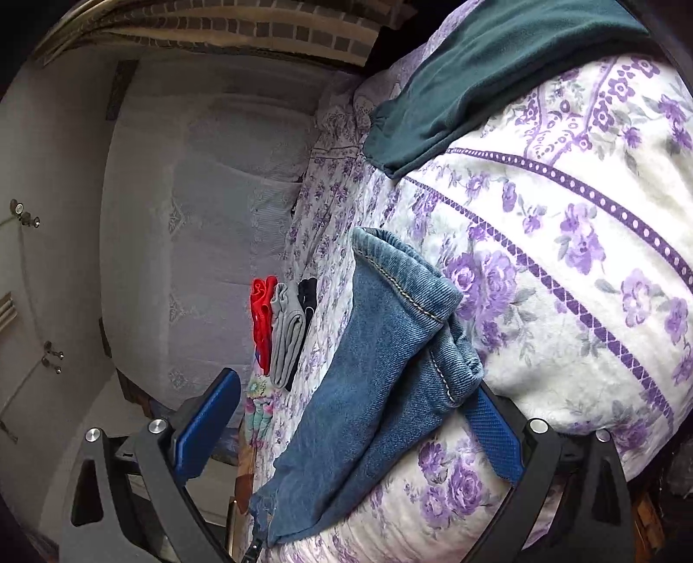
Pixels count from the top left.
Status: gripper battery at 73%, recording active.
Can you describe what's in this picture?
A gripper with blue pads is at a pair of blue jeans on a bed with purple floral bedding, with a dark green garment and some folded clothes nearby.

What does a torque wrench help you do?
It helps you tighten a bolt or nut to a specific torque.

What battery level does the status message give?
73%

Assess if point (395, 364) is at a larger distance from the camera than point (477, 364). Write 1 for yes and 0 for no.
1

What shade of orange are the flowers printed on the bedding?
They're purple, not orange.

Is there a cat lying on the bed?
No, there is no cat on the bed.

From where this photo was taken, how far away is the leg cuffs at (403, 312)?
0.107 metres.

